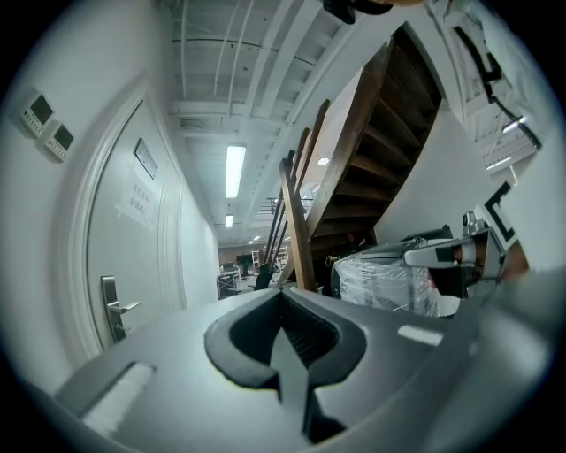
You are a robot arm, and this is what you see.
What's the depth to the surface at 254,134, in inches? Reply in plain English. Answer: Its depth is about 54.1 inches.
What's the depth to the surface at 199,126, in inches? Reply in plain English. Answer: Its depth is about 41.8 inches.
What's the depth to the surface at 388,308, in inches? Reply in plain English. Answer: Its depth is about 22.7 inches.
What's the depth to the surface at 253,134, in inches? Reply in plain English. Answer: Its depth is about 53.6 inches.
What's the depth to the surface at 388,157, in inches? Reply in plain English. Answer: Its depth is about 40.5 inches.
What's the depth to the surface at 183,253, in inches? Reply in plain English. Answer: Its depth is about 46.1 inches.
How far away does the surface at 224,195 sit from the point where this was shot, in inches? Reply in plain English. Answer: That's 105.3 inches.
